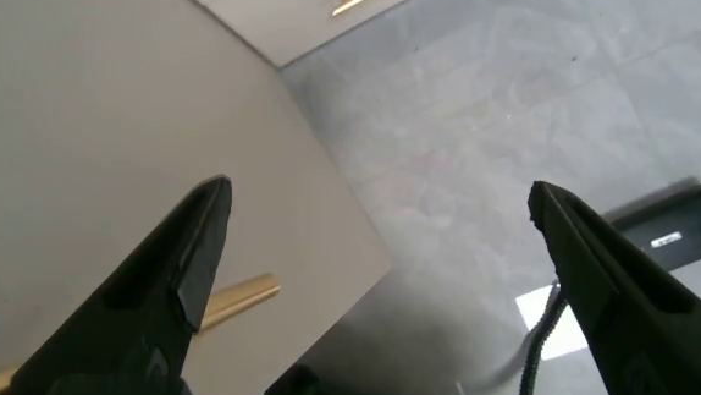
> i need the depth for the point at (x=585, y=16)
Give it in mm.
656 mm
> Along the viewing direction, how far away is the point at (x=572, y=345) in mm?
627 mm
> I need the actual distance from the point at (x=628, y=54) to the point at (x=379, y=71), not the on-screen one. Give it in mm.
409 mm
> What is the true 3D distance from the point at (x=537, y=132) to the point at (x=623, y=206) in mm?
179 mm
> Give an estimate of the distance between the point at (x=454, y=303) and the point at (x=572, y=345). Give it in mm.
190 mm
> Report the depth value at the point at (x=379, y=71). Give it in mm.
726 mm
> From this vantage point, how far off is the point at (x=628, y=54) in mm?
641 mm
